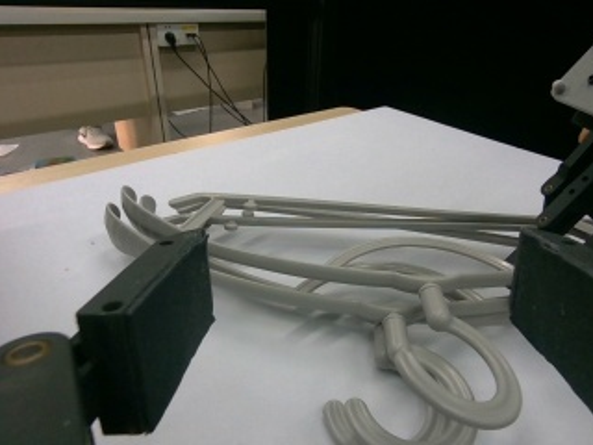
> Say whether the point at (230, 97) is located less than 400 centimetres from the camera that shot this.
Yes.
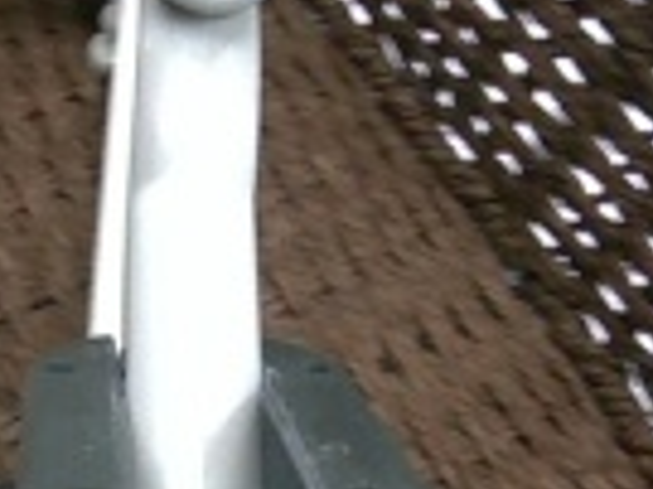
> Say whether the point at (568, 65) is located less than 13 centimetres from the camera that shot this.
No.
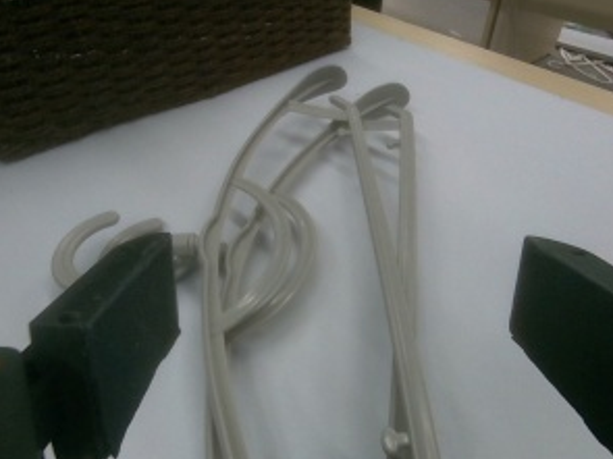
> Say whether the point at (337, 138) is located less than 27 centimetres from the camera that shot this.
No.
